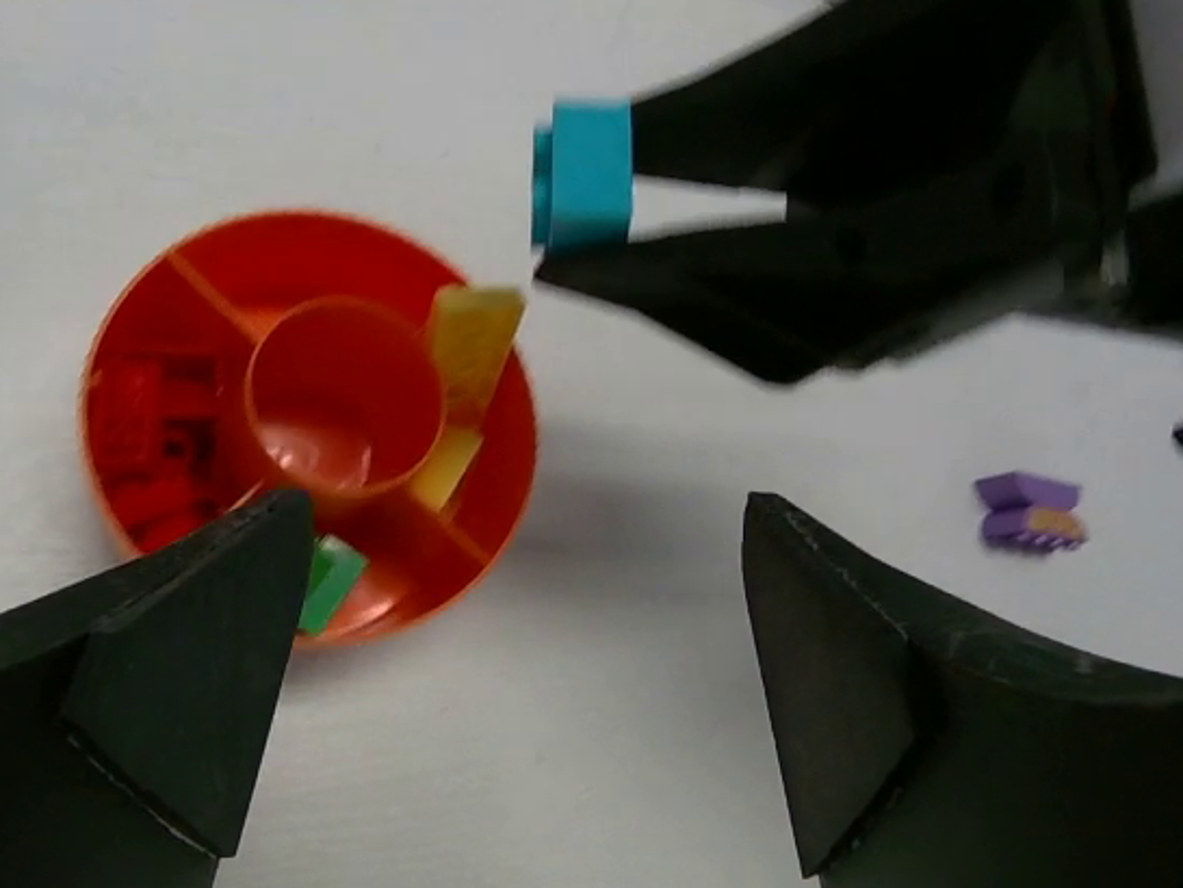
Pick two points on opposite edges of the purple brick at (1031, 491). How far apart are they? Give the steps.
True size ≈ 6.7 cm
Edges: (978, 491), (1080, 491)
Size in pixels = 1080 - 978 = 102 px
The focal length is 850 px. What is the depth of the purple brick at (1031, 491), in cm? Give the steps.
Distance from the camera = focal length · true size / size in pixels = 850 · 6.7 / 102 = 55.8 cm
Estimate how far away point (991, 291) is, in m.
0.176
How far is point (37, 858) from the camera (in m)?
0.074
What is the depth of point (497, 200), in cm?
44.9
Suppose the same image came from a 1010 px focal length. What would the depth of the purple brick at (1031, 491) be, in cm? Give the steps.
Distance from the camera = focal length · true size / size in pixels = 1010 · 6.7 / 102 = 66.3 cm
